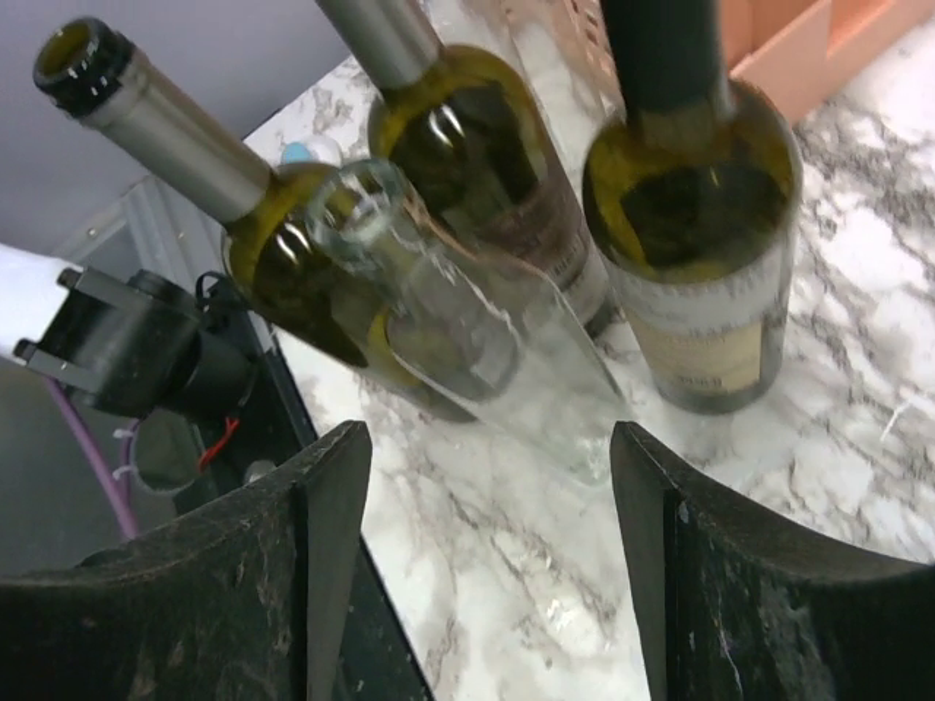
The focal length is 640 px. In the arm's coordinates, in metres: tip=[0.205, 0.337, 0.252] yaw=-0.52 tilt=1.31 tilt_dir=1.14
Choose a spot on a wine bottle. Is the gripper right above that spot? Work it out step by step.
Wine bottle: at (458, 127)
Spot straight below the gripper: (642, 552)
Error right in the image ≈ -0.027 m
Error up in the image ≈ 0.131 m
Image right, in the arm's axes = (cos(yaw), sin(yaw)) = (cos(-0.52), sin(-0.52)) = (0.868, -0.497)
Image up, in the arm's axes = (-sin(yaw), cos(yaw)) = (0.497, 0.868)
Move = error right × image right + error up × image up = -0.027 × (0.868, -0.497) + 0.131 × (0.497, 0.868) = (0.042, 0.127) m
New position = tip + move = (0.205, 0.337) + (0.042, 0.127) = (0.247, 0.464) m
Distance to move = √(0.042² + 0.127²) = 0.134 m
Lined up (within 0.02 m)? 0.134 ≥ 0.02, so no
